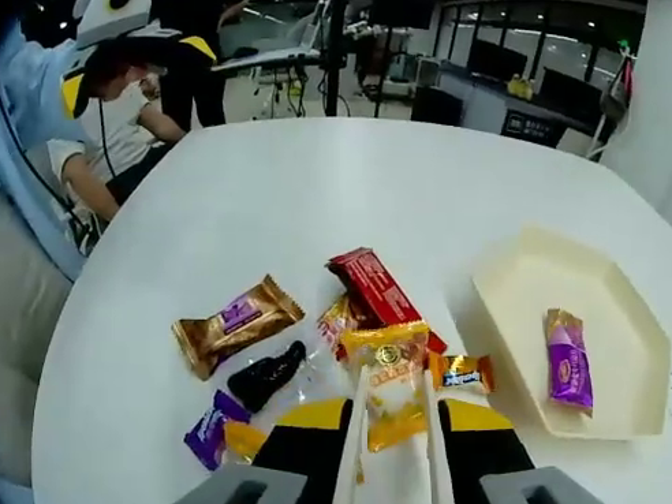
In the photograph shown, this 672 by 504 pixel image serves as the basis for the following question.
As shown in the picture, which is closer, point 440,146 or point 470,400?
point 470,400

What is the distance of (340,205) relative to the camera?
30.2cm

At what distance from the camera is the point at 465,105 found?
6.860 feet

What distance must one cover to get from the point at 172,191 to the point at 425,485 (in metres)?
0.399

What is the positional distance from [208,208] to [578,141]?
2.537 m

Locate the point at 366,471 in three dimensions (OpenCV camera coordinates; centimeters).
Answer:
(1.1, 11.5, 11.9)

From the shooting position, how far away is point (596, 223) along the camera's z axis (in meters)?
0.317

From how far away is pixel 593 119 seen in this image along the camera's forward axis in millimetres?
1486

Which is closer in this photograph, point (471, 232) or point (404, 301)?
point (404, 301)

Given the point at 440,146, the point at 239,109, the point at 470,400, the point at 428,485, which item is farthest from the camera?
the point at 239,109

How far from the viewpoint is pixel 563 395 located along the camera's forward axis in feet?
0.402

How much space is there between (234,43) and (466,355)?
4859mm

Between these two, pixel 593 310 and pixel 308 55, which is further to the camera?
pixel 308 55

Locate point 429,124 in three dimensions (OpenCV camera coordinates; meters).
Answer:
(0.194, -0.282, 0.566)

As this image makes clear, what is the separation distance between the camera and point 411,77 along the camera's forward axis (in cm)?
401.0

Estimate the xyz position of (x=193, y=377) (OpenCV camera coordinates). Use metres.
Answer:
(-0.096, 0.078, 0.158)

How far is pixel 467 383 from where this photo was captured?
0.486 feet

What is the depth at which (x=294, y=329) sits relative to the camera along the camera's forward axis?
17.4 centimetres

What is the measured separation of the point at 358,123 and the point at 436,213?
1.068 ft

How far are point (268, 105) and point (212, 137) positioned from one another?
3.268 meters

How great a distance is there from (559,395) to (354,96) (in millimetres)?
4467

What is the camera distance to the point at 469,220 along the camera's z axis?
0.953 ft

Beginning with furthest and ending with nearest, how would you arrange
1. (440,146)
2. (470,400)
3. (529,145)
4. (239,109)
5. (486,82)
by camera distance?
1. (239,109)
2. (486,82)
3. (529,145)
4. (440,146)
5. (470,400)
